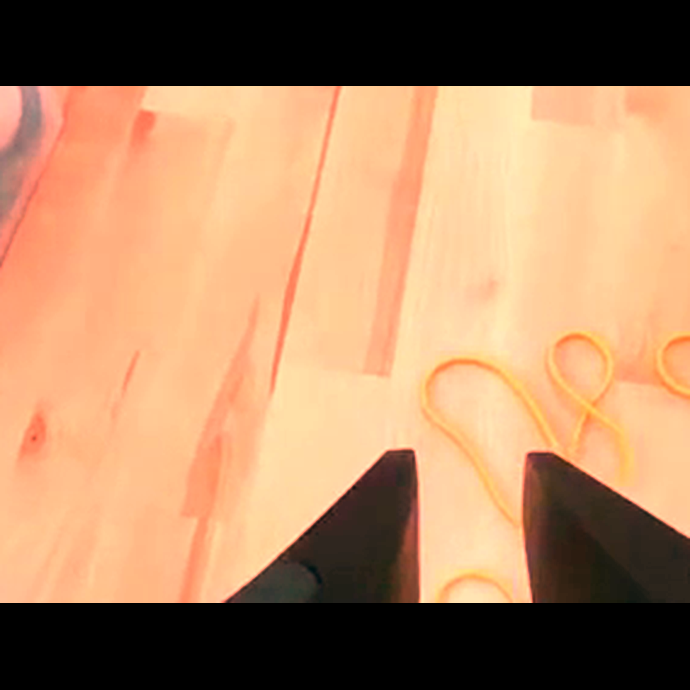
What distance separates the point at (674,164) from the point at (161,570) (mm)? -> 270mm
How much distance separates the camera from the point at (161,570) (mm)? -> 279mm
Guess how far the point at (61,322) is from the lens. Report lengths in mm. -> 319mm
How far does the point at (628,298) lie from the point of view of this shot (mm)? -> 313mm
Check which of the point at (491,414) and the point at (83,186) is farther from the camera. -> the point at (83,186)
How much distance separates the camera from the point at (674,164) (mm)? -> 339mm
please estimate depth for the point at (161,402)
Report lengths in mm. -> 304mm
